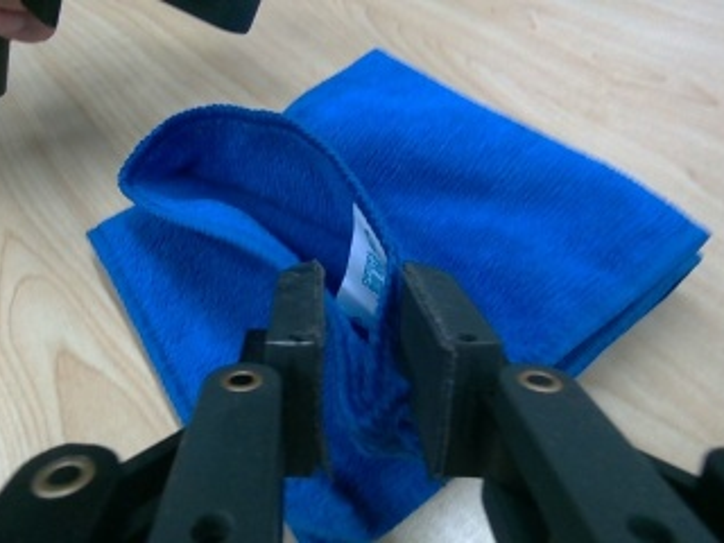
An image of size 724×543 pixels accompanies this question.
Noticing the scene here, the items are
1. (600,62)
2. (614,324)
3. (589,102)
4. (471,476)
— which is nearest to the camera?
(471,476)

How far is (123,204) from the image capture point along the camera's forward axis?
0.203 metres

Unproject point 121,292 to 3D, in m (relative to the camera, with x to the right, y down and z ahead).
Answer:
(-0.083, 0.007, 0.162)

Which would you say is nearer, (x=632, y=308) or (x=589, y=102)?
(x=632, y=308)

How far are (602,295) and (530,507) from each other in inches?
3.65

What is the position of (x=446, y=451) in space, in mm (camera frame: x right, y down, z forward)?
(13, 28, 78)

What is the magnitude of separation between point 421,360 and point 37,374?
137 mm

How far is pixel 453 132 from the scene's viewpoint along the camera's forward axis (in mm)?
178

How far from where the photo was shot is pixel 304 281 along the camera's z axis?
95 mm

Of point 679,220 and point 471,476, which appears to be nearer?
point 471,476

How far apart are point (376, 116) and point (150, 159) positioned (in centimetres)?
8.4

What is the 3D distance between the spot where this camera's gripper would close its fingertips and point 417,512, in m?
0.057

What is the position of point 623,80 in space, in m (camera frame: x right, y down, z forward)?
(0.124, -0.092, 0.247)

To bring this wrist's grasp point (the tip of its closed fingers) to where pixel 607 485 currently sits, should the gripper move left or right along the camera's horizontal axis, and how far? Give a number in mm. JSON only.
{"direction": "right", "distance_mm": 26}

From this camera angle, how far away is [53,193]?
209mm

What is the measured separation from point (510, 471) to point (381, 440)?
0.039 meters

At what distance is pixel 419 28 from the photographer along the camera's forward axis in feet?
0.939

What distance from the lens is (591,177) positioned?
16.1 centimetres

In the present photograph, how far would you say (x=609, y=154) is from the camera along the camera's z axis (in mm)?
213

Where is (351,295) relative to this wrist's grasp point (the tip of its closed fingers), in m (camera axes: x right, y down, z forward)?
(-0.002, 0.000, 0.021)

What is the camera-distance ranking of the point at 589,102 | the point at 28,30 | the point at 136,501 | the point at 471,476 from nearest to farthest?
1. the point at 136,501
2. the point at 471,476
3. the point at 28,30
4. the point at 589,102

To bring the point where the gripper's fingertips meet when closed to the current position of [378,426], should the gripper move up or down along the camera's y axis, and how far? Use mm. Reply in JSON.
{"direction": "down", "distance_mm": 25}

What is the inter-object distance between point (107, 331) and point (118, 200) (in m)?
0.069

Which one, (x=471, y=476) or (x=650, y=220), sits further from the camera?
(x=650, y=220)

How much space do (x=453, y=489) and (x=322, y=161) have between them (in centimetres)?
9.7

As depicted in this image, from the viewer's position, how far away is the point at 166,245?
170 millimetres

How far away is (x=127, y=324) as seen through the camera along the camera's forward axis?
16.6 centimetres
